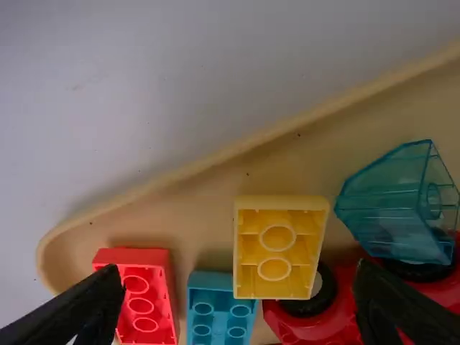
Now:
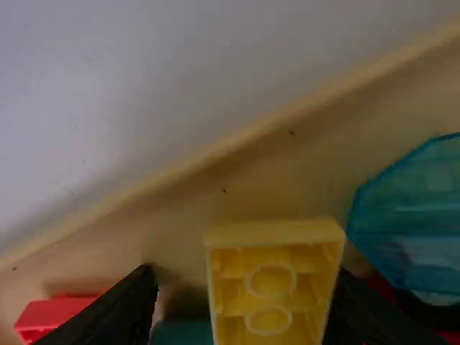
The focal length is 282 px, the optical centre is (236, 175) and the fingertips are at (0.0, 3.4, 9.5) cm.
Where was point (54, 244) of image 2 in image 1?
[123, 207]
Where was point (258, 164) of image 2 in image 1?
[273, 157]
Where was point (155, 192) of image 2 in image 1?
[198, 172]
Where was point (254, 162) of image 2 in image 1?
[271, 155]
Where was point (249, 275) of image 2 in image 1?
[262, 232]
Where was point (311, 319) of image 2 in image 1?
[305, 271]
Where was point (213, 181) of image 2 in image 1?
[240, 167]
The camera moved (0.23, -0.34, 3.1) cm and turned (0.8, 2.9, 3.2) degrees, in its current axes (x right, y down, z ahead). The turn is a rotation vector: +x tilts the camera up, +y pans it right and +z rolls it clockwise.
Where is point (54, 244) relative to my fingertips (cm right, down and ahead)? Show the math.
In image 1: (123, 207)
Lens distortion: small
Without the rotation = (123, 207) rotated by (-0.8, -2.9, -3.2) degrees = (108, 219)
Disparity in x = 108 − 54 = 54 px
Pixels from centre = 108 − 236 = -128 px
Depth = (focal length × move right − pixels from centre × move ahead) ÷ disparity = (282 × 0.23 − (-128) × 3.1) ÷ 54 = (64.86 − (-396.8)) ÷ 54 = 461.66 ÷ 54 = 8.5 cm
Right of the camera = (x − centre x) × depth ÷ focal length = (54 − 236) × 8.5 ÷ 282 = -5.5 cm
Down from the camera = (y − centre y) × depth ÷ focal length = (244 − 175) × 8.5 ÷ 282 = 2.1 cm
Offset = (right, down, depth) − fingertips = (-5.5, 2.1, 8.5) − (0.0, 3.4, 9.5) = (-5.5, -1.3, -1.0) cm
If I closed now, would that point be between the fingertips? no
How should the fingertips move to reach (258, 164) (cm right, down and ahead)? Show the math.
In image 1: (273, 157)
Lens distortion: small
Without the rotation = (273, 157) rotated by (-0.8, -2.9, -3.2) degrees = (258, 159)
Disparity in y = 159 − 164 = -5 px, too small to triangulate
Estimated depth ≈ 8.0 cm
Right of the camera = (x − centre x) × depth ÷ focal length = (258 − 236) × 8.0 ÷ 282 = 0.6 cm
Down from the camera = (y − centre y) × depth ÷ focal length = (164 − 175) × 8.0 ÷ 282 = -0.3 cm
Offset = (right, down, depth) − fingertips = (0.6, -0.3, 8.0) − (0.0, 3.4, 9.5) = (0.6, -3.7, -1.5) cm
If I closed now, would that point be between the fingertips? no
